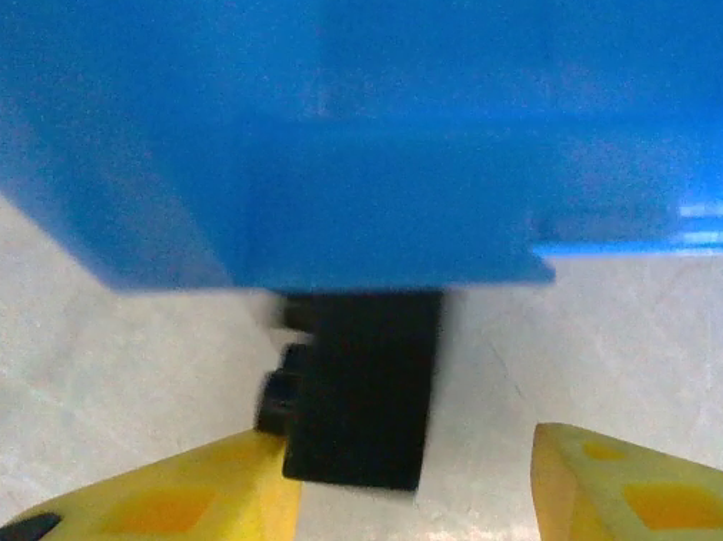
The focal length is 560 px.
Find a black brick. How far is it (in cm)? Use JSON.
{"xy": [359, 391], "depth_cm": 8.0}
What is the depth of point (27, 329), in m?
0.105
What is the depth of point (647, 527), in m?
0.060
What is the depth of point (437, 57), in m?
0.101
